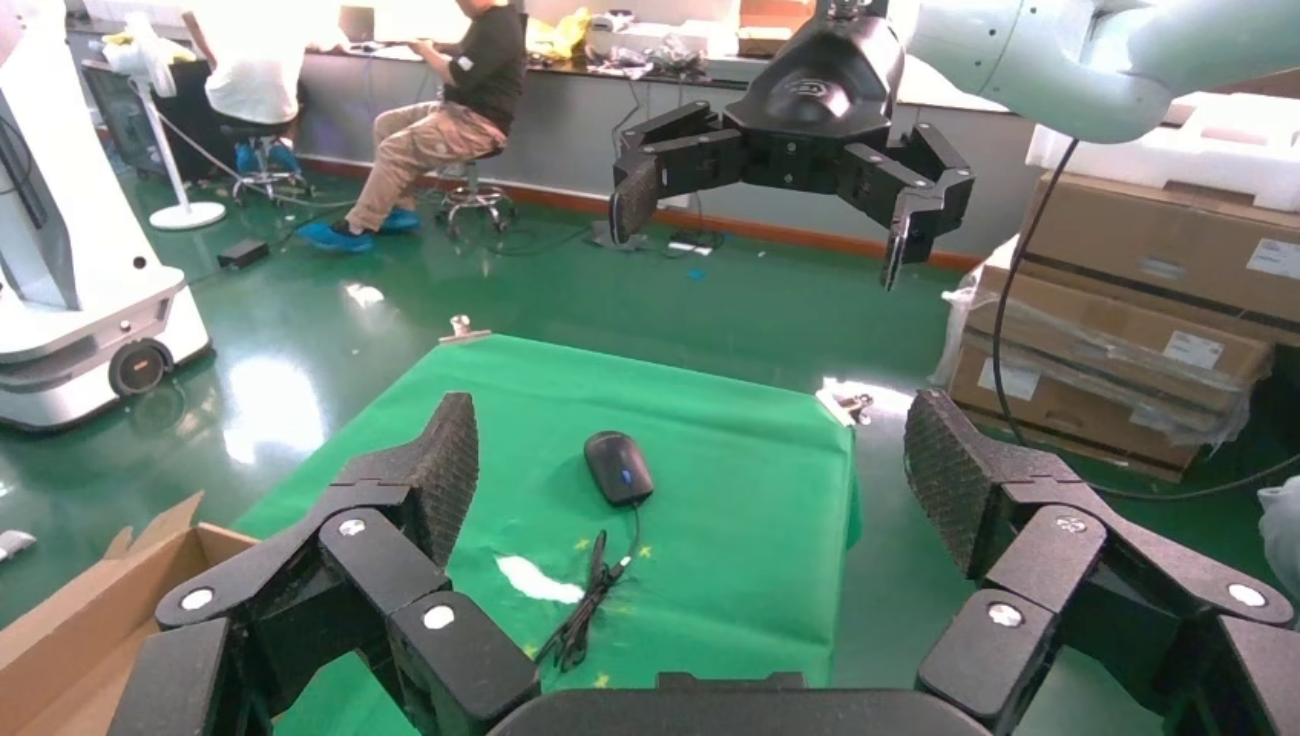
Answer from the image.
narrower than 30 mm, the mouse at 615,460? No
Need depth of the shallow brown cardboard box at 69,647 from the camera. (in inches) 20.0 in, roughly.
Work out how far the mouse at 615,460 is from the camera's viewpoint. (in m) Approximately 0.730 m.
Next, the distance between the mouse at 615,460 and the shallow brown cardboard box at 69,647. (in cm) About 47.8 cm apart.
